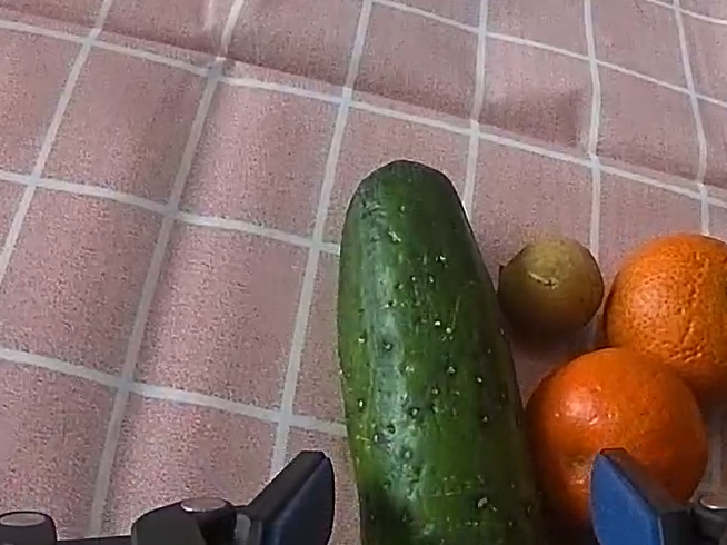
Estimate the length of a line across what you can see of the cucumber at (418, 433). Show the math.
Real span ≈ 3.7 cm
Opposite edges: (346, 442), (523, 422)
Apparent span = √((523 - 346)² + (442 - 422)²) = 178 px
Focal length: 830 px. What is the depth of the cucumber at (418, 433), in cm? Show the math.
Distance from the camera = focal length × real span / apparent span = 830 × 3.7 / 178 = 17.3 cm
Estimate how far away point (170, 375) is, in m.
0.183
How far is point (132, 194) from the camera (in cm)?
20.0
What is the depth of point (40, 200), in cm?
19.1
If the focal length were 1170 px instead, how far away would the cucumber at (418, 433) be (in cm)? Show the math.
Distance from the camera = focal length × real span / apparent span = 1170 × 3.7 / 178 = 24.3 cm
